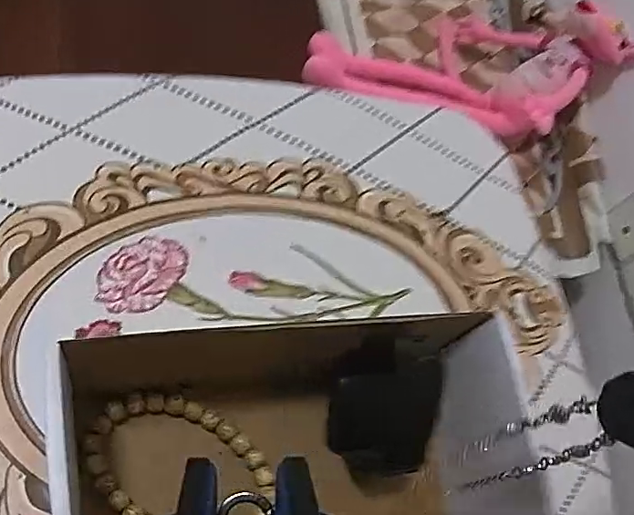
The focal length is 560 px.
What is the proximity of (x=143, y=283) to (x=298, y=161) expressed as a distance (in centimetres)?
12.0

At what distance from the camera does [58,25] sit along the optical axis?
0.922m

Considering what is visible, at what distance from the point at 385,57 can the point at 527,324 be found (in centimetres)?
55.7

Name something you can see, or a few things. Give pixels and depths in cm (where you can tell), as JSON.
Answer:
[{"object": "black band", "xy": [381, 420]}, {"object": "open white cardboard box", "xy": [495, 437], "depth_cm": 22.5}, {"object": "tan beaded bracelet", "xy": [144, 415]}]

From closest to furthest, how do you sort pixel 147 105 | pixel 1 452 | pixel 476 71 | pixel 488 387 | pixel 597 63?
pixel 1 452 → pixel 488 387 → pixel 147 105 → pixel 597 63 → pixel 476 71

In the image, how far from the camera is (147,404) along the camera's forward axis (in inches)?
8.71

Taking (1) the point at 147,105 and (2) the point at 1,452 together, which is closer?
(2) the point at 1,452

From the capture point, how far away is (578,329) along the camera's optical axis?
0.825 metres

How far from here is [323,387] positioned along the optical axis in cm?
25.8

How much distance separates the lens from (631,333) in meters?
0.727

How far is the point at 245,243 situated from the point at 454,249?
0.429 ft

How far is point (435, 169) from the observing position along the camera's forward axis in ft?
1.198

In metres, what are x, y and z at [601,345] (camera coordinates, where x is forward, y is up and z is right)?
(0.780, -0.120, 0.444)

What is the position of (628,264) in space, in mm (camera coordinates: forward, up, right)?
(732, 3, 459)

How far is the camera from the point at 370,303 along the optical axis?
0.296 m

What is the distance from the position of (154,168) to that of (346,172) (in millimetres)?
113

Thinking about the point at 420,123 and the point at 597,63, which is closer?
the point at 420,123

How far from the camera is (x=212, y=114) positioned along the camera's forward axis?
32.1 cm
